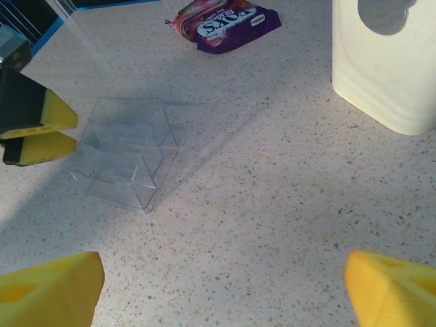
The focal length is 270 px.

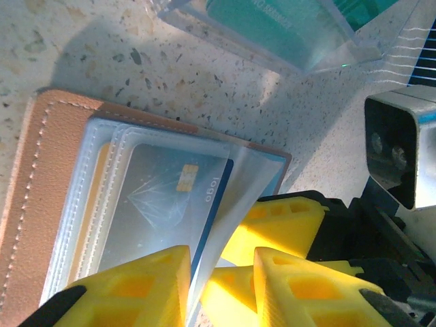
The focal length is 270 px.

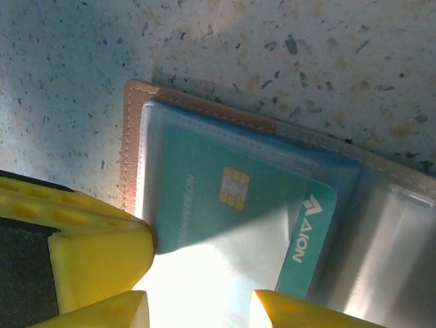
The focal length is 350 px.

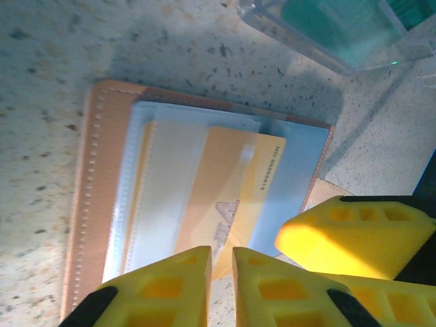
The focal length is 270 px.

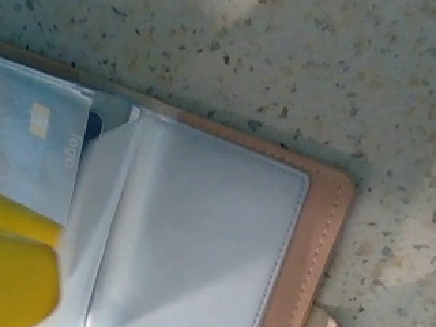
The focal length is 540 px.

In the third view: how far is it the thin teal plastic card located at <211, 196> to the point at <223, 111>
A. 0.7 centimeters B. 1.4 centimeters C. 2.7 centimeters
C
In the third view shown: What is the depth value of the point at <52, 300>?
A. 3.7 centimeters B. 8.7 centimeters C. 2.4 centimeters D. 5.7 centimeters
B
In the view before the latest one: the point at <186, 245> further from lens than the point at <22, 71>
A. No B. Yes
B
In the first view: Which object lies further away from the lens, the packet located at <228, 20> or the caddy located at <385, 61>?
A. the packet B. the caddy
A
